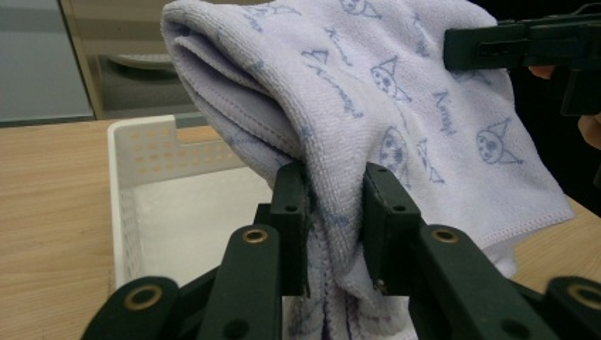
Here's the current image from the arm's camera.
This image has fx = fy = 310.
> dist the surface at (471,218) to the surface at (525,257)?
30.5cm
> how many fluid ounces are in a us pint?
16 fluid ounces
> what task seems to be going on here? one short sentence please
the grippers are handling a small printed towel, maybe to fold it or put it in the basket.
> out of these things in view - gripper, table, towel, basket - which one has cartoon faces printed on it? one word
towel
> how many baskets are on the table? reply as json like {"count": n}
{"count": 1}
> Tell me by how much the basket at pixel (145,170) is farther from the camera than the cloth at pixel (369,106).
24.6cm
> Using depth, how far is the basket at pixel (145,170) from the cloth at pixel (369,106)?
32.0cm
